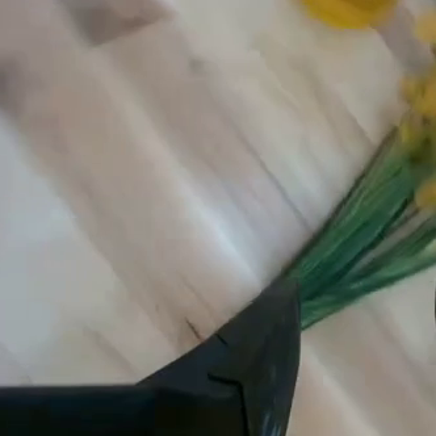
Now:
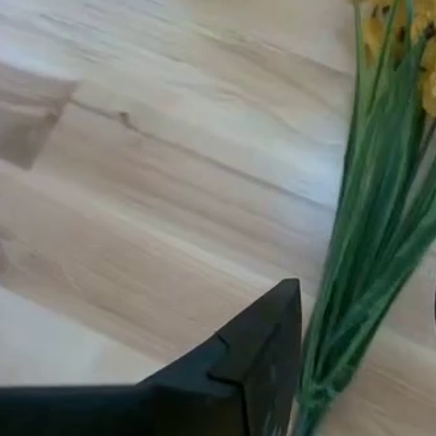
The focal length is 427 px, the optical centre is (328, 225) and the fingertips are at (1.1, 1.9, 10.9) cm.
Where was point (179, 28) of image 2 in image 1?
[272, 28]
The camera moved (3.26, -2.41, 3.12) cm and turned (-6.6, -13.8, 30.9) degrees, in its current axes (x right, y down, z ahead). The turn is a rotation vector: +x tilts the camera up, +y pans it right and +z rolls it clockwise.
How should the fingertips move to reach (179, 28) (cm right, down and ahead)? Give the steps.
In image 1: (272, 28)
Lens distortion: small
Without the rotation = (272, 28) rotated by (6.6, 13.8, -30.9) degrees = (261, 7)
Shift in x = 261 - 179 = 82 px
Pixels from centre = 261 - 328 = -67 px
Depth = (focal length * move right - pixels from centre * move ahead) / shift = (427 * 3.26 - (-67) * 3.12) / 82 = (1392.02 - (-209.04)) / 82 = 1601.06 / 82 = 19.5 cm
Right of the camera = (x - centre x) * depth / focal length = (179 - 328) * 19.5 / 427 = -6.8 cm
Down from the camera = (y - centre y) * depth / focal length = (28 - 225) * 19.5 / 427 = -9.0 cm
Offset = (right, down, depth) - fingertips = (-6.8, -9.0, 19.5) - (1.1, 1.9, 10.9) = (-7.9, -10.9, 8.6) cm
Between the fingers? no
